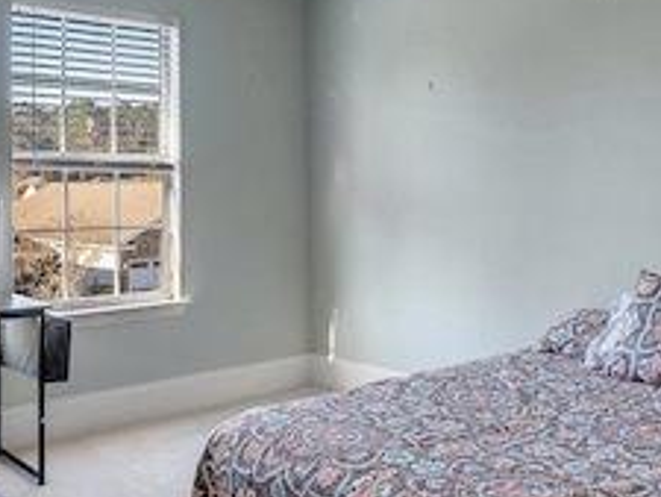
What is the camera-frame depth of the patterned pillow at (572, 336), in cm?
374.8
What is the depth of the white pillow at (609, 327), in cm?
343.6
